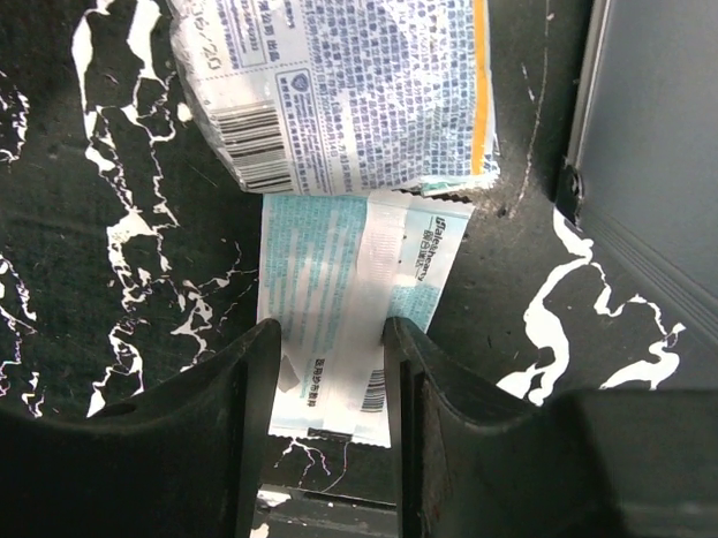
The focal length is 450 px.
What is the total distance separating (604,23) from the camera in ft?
0.333

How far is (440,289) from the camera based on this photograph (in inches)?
5.65

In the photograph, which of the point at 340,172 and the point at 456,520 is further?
the point at 340,172

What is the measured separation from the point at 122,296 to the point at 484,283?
0.116m

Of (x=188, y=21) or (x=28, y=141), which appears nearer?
(x=188, y=21)

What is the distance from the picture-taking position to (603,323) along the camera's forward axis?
0.153 meters

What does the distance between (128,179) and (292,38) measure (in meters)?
0.062

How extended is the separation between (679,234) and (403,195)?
65mm

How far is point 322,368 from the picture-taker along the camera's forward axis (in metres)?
0.157

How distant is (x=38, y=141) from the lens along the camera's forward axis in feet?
0.396

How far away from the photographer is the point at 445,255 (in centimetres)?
13.8

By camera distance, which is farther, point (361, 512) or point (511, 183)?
point (361, 512)

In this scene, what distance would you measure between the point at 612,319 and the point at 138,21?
0.164 m

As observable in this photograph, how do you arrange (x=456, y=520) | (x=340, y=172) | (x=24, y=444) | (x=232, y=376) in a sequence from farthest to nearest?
(x=340, y=172) > (x=232, y=376) > (x=456, y=520) > (x=24, y=444)

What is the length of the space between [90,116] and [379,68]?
0.077m

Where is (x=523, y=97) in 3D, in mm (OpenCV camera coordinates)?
(43, -44, 117)

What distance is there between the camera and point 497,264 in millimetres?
141

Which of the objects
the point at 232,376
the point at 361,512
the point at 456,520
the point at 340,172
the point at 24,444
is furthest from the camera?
the point at 361,512

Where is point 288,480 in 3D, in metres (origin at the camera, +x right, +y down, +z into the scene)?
(-0.030, 0.091, 0.192)

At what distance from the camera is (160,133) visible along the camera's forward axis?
0.120 metres

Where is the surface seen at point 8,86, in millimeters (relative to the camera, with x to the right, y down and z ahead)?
(-89, -46, 114)

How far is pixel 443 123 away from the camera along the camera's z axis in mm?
110

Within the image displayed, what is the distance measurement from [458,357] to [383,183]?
7.3cm
